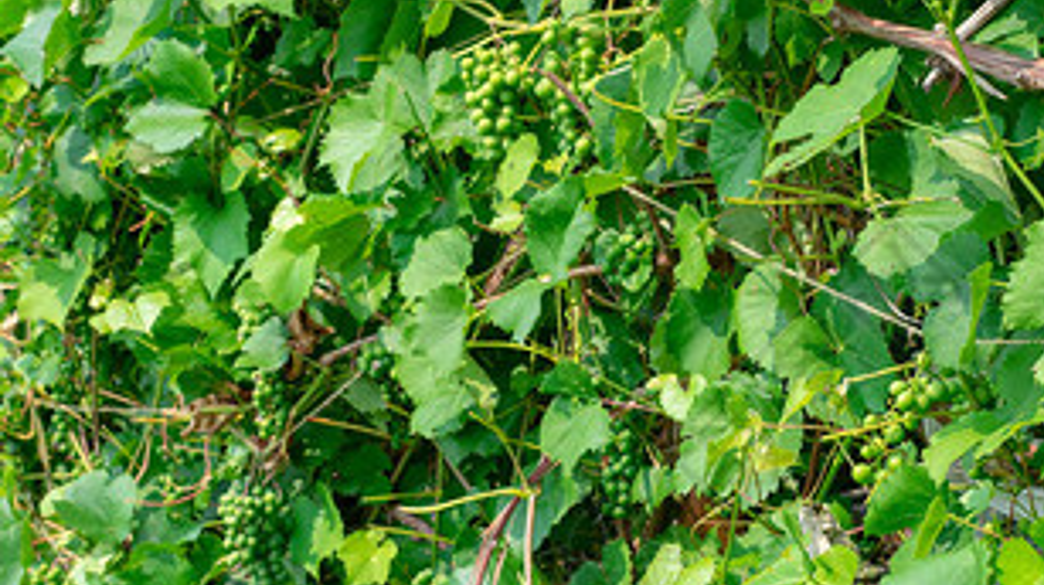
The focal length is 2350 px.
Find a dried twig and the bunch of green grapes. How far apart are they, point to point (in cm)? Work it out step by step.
Dried twig: at (1001, 62), depth: about 135.6 cm
Bunch of green grapes: at (535, 93), depth: about 157.4 cm
Difference in the image plane: about 29.0 cm
Depth difference = 157.4 - 135.6 = 21.8 cm
Total distance = sqrt(difference in the image plane^2 + depth difference^2) = sqrt(29.0^2 + 21.8^2) = 36.3 cm
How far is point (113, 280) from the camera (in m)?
1.992
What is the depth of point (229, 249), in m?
1.826
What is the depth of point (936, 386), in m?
1.347
